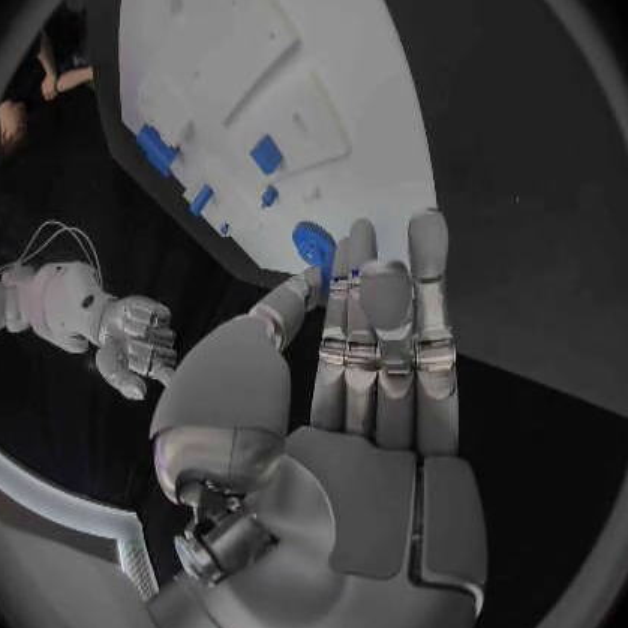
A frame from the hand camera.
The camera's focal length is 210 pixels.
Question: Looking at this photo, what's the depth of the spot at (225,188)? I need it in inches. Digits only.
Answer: 9.2

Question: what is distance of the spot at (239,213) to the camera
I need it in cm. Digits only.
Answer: 27.2

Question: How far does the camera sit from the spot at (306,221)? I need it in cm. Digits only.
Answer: 21.7

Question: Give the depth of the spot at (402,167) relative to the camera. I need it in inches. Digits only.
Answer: 4.5

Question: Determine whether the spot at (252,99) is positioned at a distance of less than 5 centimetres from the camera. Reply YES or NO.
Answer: NO.

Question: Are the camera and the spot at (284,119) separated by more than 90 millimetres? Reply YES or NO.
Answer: YES.

